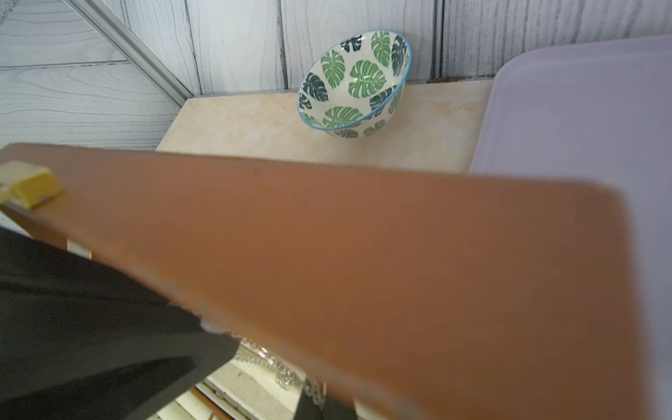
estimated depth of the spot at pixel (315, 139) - 36 cm.
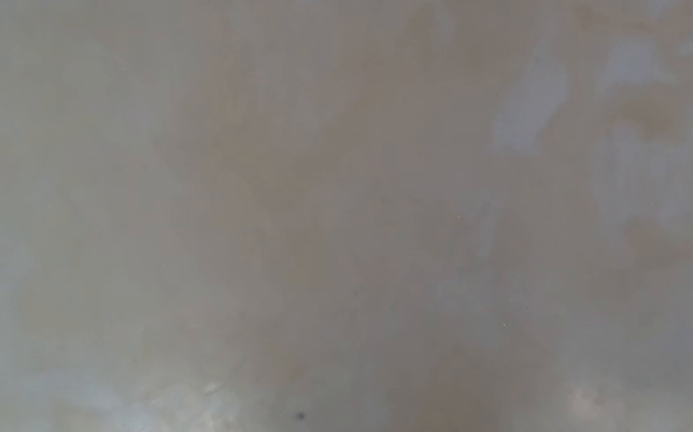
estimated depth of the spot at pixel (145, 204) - 9 cm.
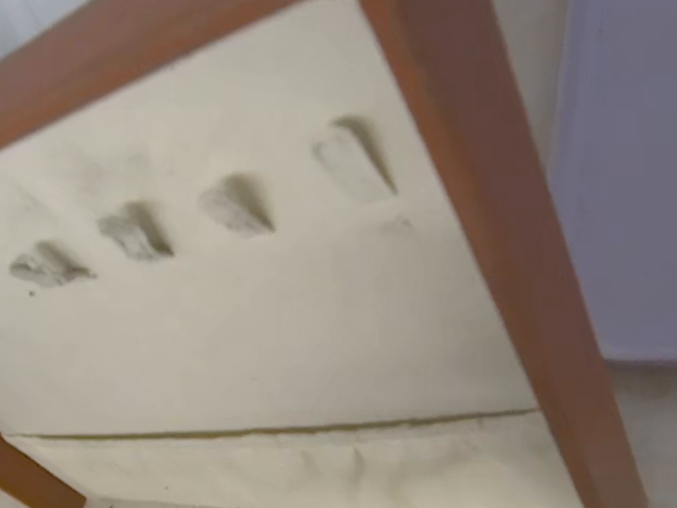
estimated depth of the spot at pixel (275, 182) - 12 cm.
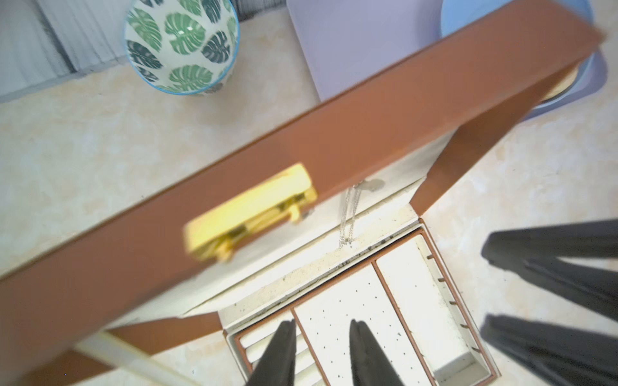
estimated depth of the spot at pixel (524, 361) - 8 cm.
